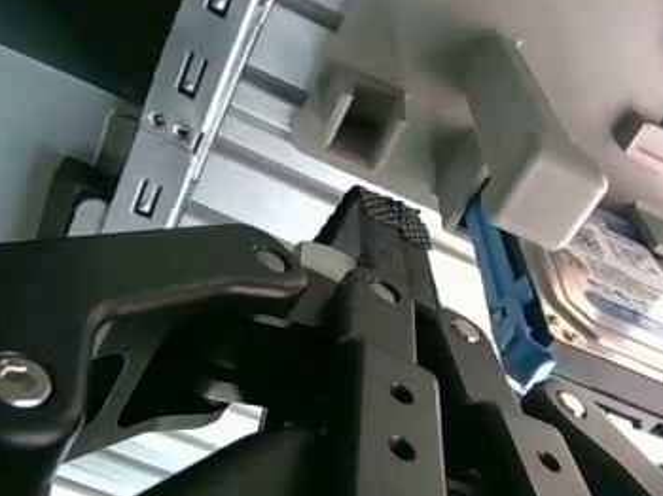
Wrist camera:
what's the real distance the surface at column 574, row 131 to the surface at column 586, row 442 11.0 in
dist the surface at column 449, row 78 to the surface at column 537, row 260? 4.3 in
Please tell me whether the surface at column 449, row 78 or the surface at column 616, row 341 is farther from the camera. The surface at column 449, row 78
